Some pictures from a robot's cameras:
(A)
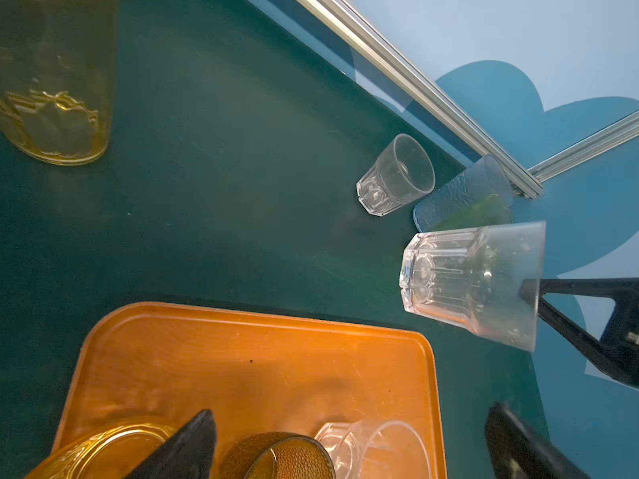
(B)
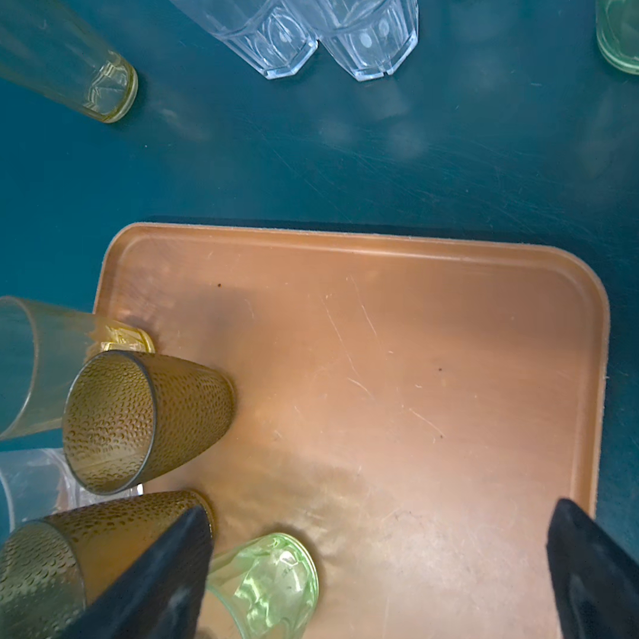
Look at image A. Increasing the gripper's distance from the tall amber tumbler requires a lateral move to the right.
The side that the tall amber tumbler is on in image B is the left.
